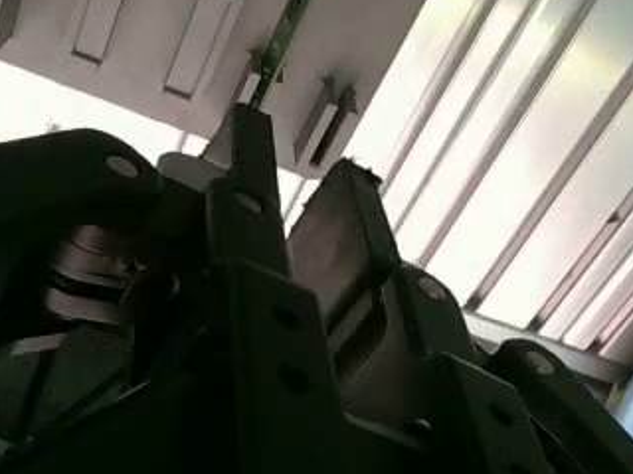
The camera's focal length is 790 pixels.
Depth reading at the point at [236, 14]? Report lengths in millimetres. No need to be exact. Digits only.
326
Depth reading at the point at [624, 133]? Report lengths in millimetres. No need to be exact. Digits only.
388
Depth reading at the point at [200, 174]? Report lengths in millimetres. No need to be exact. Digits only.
126
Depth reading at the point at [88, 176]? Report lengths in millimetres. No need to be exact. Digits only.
101
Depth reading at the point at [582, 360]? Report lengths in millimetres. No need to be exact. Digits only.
464
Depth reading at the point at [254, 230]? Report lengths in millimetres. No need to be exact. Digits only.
110
